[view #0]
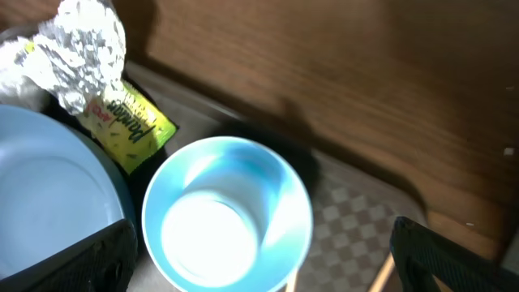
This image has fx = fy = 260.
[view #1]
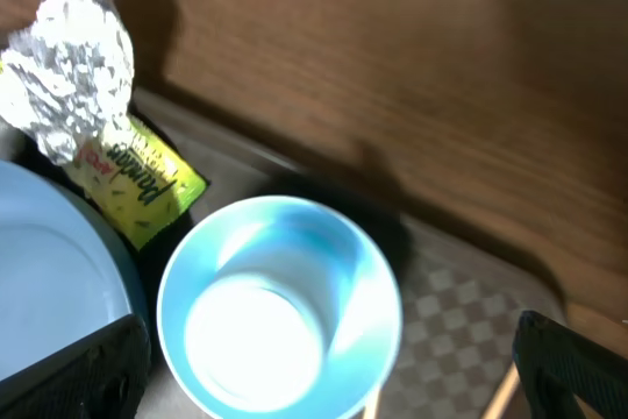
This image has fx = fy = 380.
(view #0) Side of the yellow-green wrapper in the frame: left.
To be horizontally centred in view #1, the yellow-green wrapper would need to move right.
